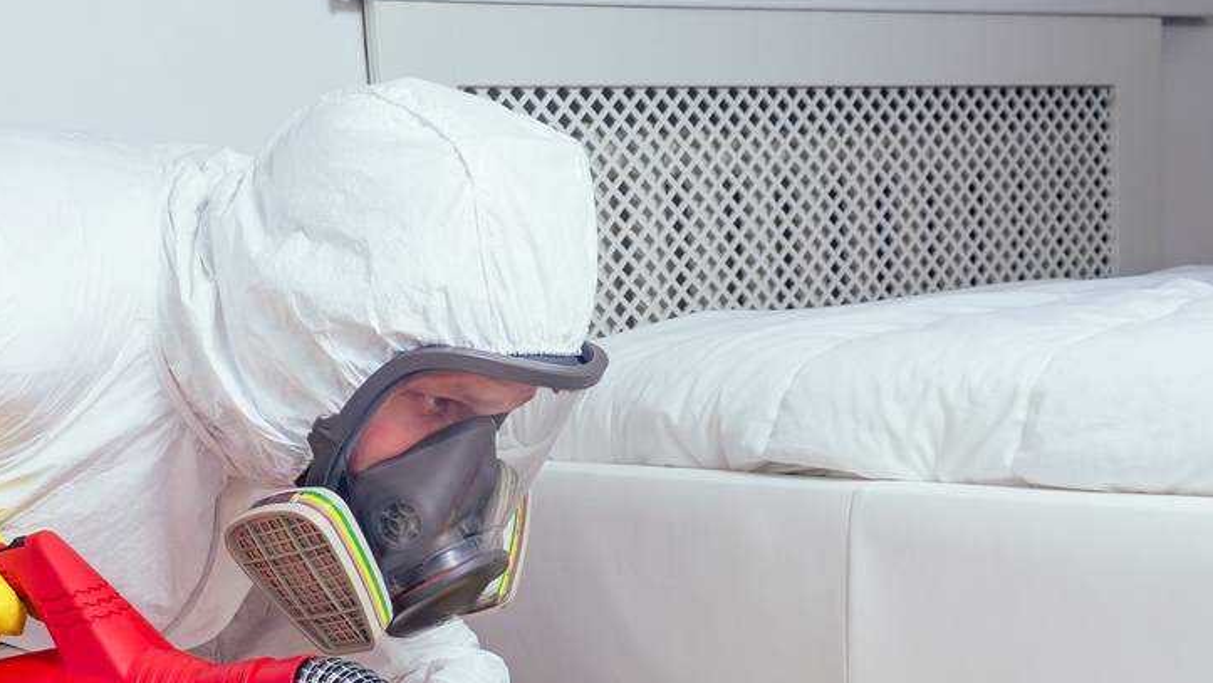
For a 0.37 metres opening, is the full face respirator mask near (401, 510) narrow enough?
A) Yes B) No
A
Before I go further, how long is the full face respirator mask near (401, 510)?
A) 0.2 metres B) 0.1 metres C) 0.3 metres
C
